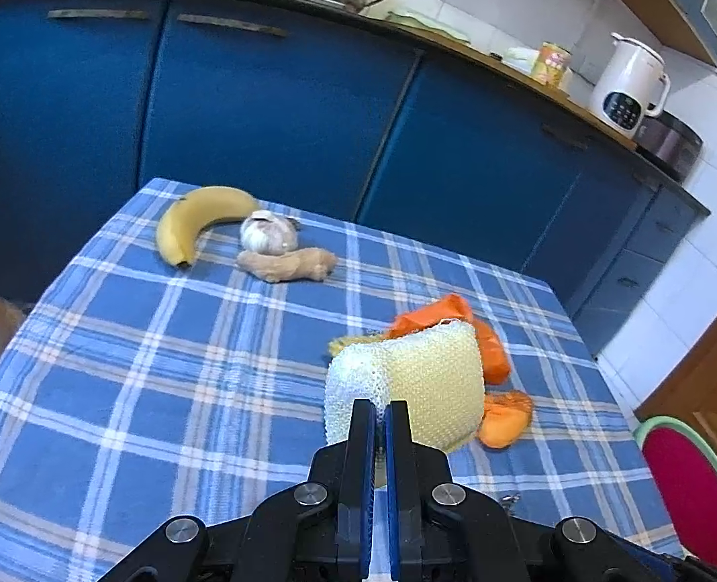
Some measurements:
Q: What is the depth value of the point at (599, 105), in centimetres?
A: 90.8cm
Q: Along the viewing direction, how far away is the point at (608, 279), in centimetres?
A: 114.1cm
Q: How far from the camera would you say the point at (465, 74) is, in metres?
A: 0.599m
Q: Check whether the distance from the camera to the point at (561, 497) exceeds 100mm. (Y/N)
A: Y
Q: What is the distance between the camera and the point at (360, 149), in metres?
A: 0.644m
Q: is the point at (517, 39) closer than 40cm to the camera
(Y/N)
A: N
